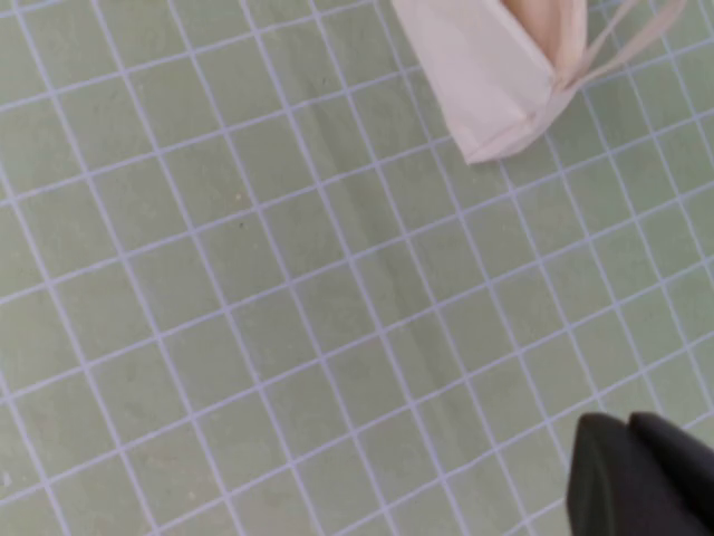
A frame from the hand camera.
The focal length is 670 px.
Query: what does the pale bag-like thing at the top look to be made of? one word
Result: fabric
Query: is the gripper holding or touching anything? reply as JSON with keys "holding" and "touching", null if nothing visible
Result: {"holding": null, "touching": null}
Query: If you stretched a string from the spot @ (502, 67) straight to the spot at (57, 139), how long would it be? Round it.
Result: approx. 0.25 meters
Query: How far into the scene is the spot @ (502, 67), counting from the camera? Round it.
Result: approx. 0.37 meters
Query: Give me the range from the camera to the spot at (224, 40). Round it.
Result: approx. 0.41 meters
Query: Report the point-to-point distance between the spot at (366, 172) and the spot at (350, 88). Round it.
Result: approx. 0.05 meters
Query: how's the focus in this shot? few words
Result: slightly soft and blurry
